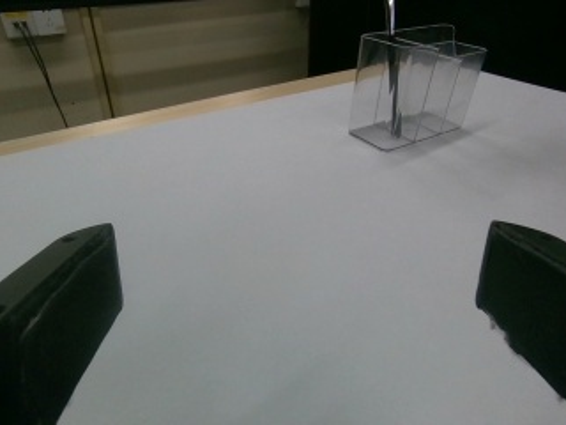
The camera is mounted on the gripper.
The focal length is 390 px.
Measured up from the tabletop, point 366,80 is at 0.061m.
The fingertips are 0.101m off the tabletop.
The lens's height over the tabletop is 0.174m.
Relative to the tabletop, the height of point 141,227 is 0.000m.
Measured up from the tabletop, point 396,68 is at 0.080m.
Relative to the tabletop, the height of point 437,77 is 0.068m.
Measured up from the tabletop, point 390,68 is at 0.078m.
